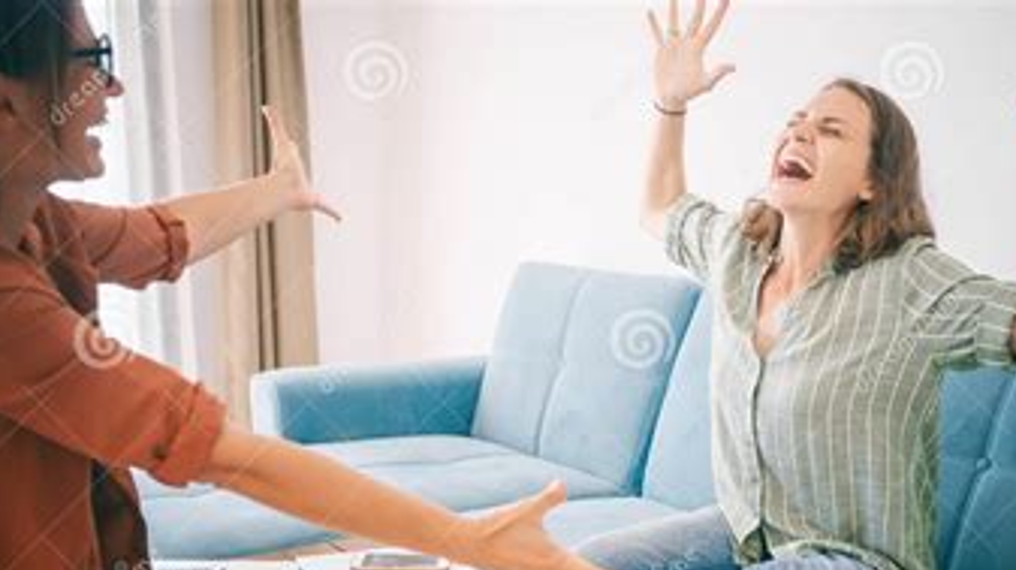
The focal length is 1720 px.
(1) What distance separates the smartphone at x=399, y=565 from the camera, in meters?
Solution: approx. 2.41m
